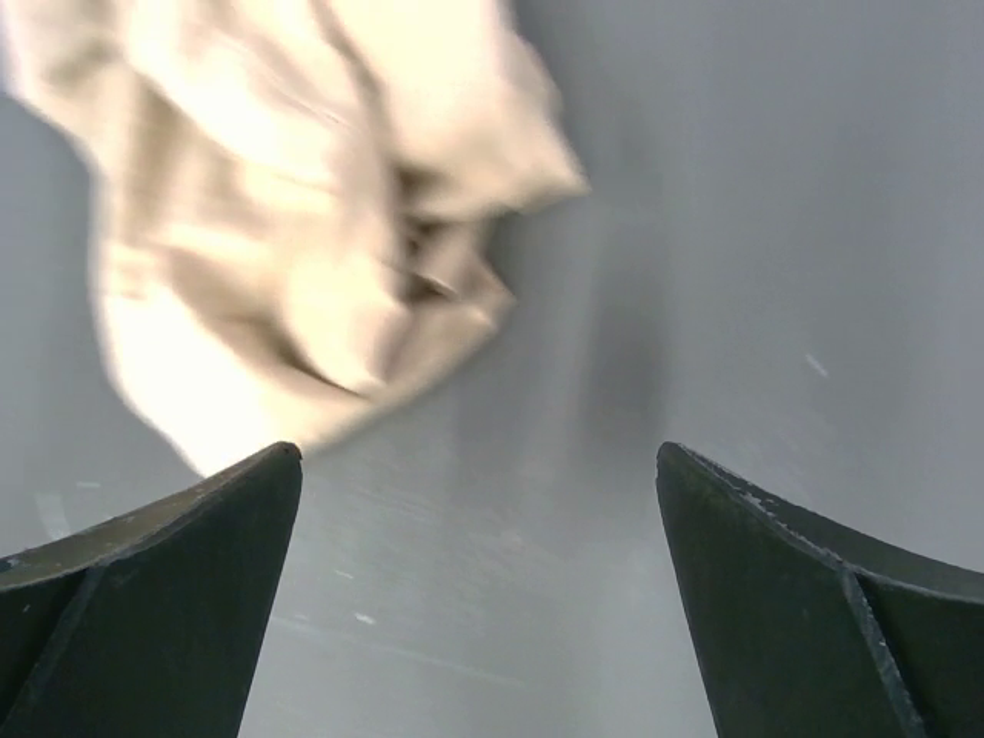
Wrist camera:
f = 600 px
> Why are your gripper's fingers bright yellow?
They aren't bright yellow; they are dark grey or black.
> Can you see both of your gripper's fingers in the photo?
Yes, both fingers are visible at the bottom of the photo.
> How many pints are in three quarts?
Six pints
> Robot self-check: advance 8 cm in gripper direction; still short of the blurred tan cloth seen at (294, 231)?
Yep.
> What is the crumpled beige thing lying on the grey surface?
It looks like a piece of cloth.
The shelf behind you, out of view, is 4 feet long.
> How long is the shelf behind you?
The shelf behind you is 4 feet long.
